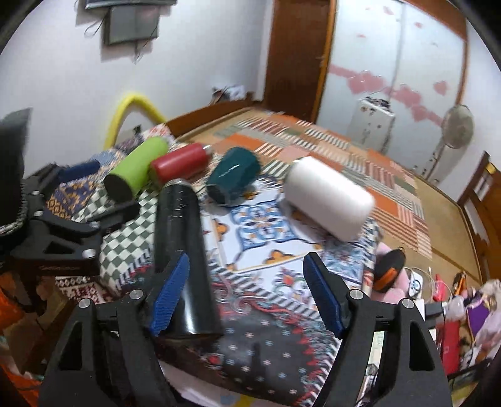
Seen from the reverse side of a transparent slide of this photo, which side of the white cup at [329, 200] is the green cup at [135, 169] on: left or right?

right

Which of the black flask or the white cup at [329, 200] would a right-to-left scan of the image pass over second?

the black flask

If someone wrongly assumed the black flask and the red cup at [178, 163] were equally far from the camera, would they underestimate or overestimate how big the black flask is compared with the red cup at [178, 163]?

overestimate

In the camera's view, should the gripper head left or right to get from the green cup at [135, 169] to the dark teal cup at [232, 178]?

right

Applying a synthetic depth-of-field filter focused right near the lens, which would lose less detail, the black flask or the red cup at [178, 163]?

the black flask

